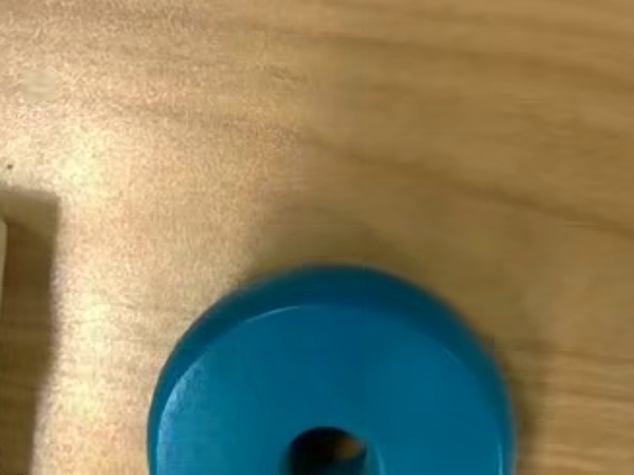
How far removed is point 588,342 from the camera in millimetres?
145

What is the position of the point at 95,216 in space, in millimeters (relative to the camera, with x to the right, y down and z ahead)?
(-43, -4, 149)

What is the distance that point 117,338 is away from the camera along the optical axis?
15.4 cm

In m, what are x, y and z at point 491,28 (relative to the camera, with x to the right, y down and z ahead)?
(0.032, -0.038, 0.133)

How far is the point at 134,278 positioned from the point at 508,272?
73mm

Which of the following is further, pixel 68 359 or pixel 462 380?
pixel 68 359

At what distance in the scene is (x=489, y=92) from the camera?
0.136 m

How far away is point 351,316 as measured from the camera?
12.8cm

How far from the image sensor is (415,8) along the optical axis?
133 millimetres

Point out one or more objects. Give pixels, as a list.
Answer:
- thick glossy dark blue ring (218, 464)

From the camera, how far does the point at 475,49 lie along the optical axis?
0.440 feet

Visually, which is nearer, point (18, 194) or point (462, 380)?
point (462, 380)

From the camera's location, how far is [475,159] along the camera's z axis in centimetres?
13.9

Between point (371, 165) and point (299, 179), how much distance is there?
0.045ft

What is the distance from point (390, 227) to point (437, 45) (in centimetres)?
3.5

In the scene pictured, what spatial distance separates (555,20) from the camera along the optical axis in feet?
0.431

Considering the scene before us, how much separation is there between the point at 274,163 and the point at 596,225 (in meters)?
0.062
